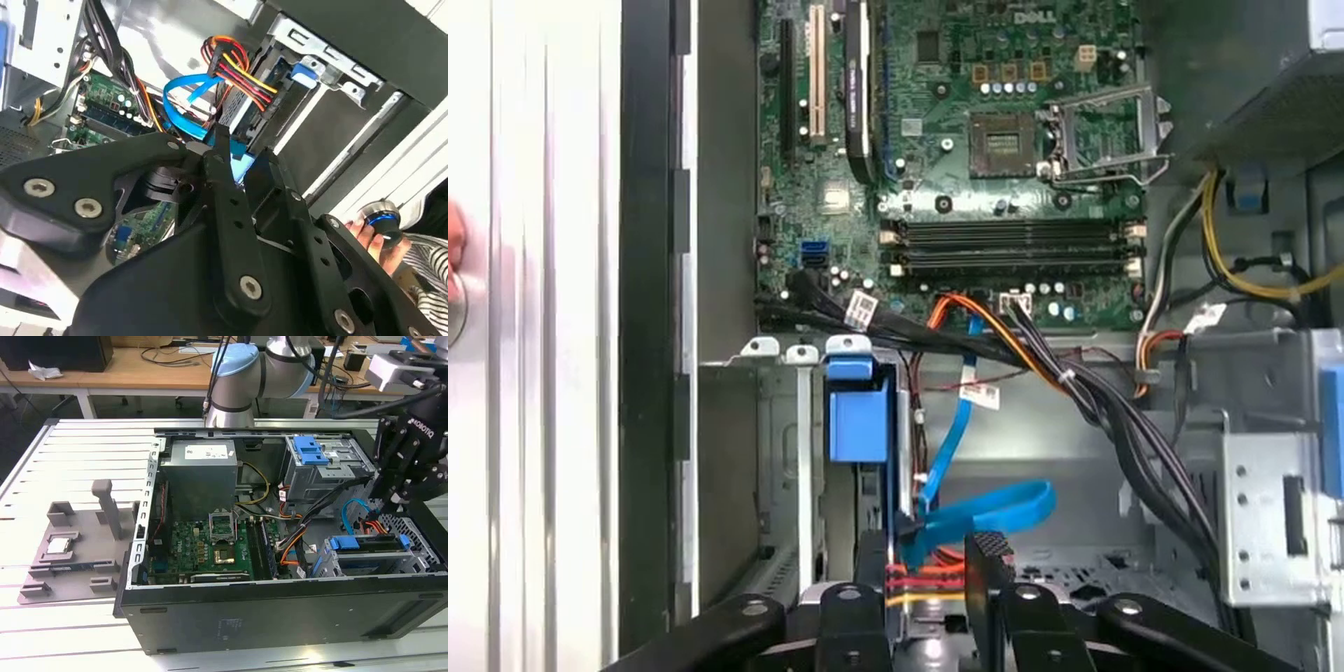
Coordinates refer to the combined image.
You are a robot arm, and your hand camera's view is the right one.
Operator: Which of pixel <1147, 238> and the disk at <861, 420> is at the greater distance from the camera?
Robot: pixel <1147, 238>
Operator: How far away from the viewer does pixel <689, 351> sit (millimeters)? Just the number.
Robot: 204
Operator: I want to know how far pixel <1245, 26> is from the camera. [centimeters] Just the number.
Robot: 24.7
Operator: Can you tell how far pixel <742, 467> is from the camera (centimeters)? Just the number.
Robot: 32.7
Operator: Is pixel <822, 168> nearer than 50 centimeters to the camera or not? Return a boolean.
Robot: true
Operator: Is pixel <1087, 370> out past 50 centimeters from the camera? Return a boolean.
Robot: false
